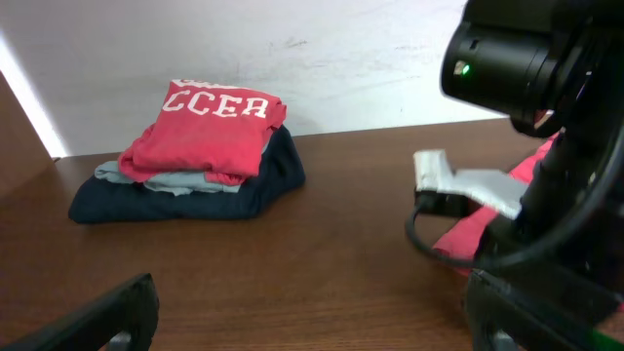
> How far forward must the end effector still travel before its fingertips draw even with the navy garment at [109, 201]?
283 millimeters.
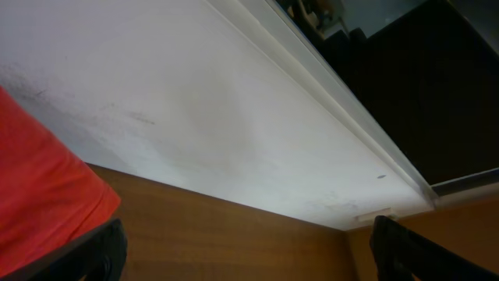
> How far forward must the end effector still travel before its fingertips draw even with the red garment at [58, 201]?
136 millimeters.
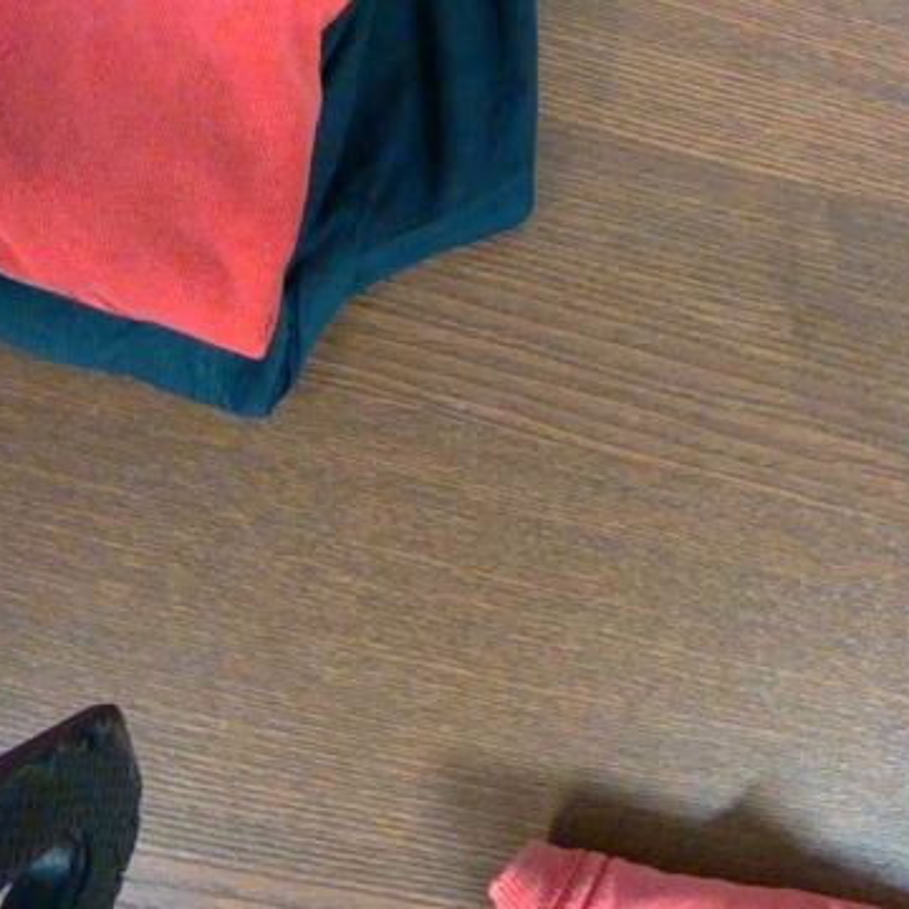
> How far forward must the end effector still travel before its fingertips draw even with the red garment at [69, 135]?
101 millimeters.
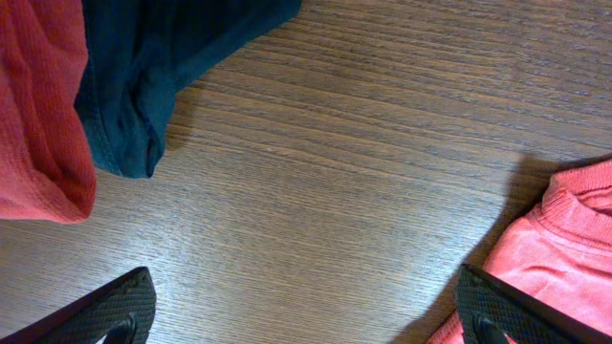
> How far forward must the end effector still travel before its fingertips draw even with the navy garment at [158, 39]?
60 millimeters.
